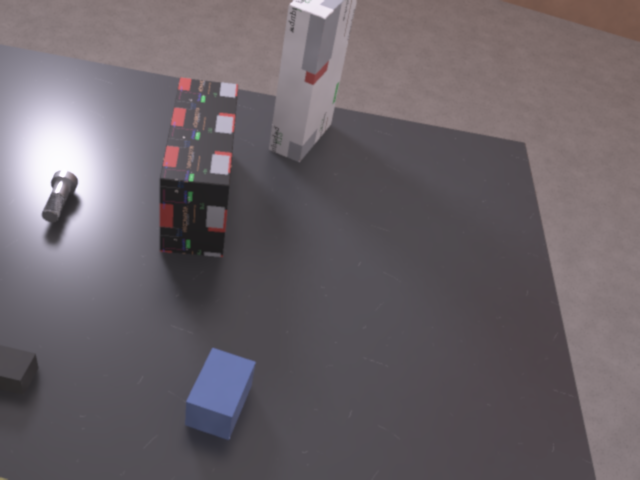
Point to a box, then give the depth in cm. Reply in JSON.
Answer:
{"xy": [198, 168], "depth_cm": 61.6}

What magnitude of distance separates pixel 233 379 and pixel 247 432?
45 mm

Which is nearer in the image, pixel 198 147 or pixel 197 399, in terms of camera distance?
pixel 197 399

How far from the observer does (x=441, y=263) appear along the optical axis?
0.714 meters

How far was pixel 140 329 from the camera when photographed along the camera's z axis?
59.7cm

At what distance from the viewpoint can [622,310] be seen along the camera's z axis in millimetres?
1913

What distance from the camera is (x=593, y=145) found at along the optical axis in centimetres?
247.5

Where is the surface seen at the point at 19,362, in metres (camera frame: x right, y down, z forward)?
(-0.230, 0.094, 0.534)

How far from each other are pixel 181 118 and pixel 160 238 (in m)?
0.116

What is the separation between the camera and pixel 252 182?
755 mm

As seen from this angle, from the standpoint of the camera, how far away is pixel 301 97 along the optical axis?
73.5cm

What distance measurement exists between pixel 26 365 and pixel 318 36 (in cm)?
39.8

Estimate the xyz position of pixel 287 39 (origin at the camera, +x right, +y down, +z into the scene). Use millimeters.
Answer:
(-33, -201, 699)

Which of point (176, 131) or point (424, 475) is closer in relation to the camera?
point (424, 475)

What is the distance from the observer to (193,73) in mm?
2387

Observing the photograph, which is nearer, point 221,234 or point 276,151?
point 221,234

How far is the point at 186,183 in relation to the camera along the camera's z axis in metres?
0.604

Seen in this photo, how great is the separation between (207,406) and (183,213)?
0.618 ft
